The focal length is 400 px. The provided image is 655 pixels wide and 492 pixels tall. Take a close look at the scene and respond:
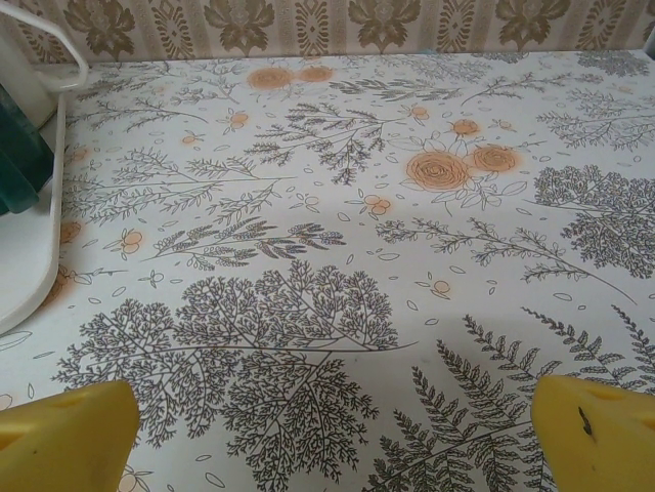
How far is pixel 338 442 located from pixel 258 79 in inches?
11.96

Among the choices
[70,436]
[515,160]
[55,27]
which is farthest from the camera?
[55,27]

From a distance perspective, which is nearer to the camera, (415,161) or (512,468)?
(512,468)

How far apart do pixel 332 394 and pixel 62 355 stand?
0.127 m

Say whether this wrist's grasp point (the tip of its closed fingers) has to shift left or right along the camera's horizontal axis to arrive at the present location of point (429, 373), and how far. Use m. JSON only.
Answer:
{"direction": "right", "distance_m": 0.042}

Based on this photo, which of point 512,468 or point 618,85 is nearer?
point 512,468

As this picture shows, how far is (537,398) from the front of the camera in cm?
9.2

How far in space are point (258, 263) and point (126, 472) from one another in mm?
108

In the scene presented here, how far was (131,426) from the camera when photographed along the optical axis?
9.1cm

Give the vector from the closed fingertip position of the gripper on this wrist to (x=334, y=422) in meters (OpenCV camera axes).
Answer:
(0.000, 0.036, 0.068)

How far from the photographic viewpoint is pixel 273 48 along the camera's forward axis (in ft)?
1.360

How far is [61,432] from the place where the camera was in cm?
6.9

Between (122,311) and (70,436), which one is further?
(122,311)

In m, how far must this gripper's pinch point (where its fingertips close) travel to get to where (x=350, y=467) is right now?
0.075

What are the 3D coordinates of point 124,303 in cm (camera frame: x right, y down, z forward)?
(-10.5, 3.0, 20.2)

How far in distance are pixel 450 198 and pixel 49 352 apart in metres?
0.228

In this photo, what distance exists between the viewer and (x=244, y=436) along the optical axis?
0.159 meters

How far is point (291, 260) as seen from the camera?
0.711 feet

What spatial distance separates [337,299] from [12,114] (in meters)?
0.222

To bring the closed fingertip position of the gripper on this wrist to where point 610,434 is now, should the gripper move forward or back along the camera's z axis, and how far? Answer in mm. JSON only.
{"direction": "back", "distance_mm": 24}

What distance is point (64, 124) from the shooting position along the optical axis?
0.993 ft

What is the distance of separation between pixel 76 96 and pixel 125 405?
34.9cm

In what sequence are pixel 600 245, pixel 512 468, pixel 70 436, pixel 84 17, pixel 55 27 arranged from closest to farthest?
pixel 70 436 < pixel 512 468 < pixel 600 245 < pixel 55 27 < pixel 84 17

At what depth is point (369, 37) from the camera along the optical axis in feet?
1.325

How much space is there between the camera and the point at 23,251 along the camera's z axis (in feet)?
0.731

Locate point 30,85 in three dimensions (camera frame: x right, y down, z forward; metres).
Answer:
(-0.224, -0.119, 0.294)

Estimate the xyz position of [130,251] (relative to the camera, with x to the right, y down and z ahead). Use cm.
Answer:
(-11.3, 0.3, 22.5)
